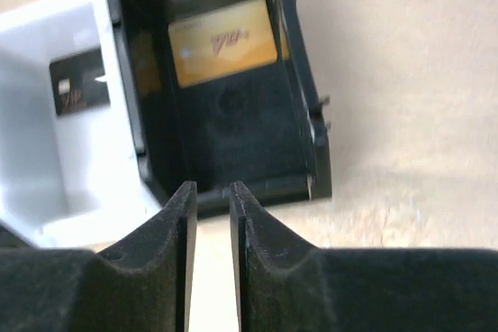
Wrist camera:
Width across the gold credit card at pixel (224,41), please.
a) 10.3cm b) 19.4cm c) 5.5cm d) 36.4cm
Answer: c
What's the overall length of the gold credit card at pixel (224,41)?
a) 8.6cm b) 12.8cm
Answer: a
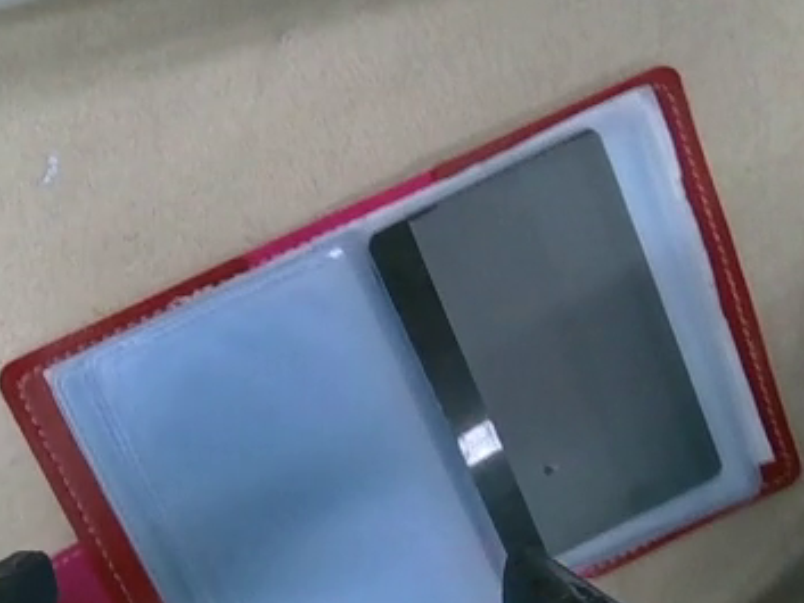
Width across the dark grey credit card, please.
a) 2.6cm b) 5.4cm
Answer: b
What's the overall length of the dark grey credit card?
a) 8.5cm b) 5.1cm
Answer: a
